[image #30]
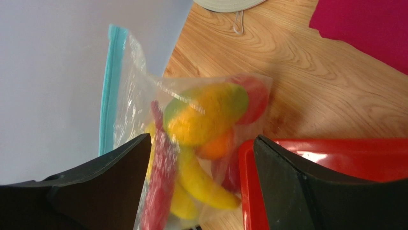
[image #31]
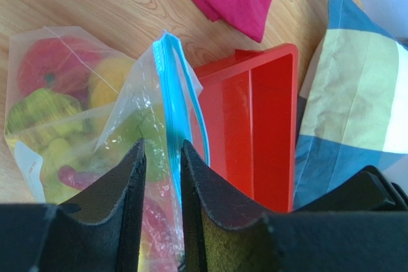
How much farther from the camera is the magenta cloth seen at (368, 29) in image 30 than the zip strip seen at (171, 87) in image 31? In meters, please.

0.067

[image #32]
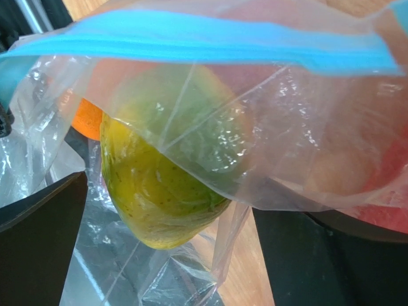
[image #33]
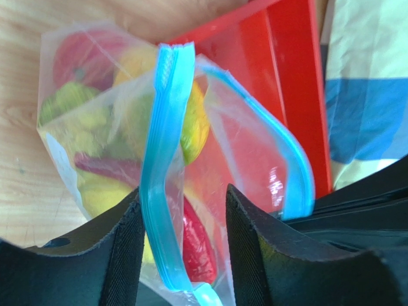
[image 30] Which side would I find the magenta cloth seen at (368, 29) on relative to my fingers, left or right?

right

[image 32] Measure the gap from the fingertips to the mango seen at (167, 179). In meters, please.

0.032

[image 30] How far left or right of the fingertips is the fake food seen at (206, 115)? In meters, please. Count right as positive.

0.006

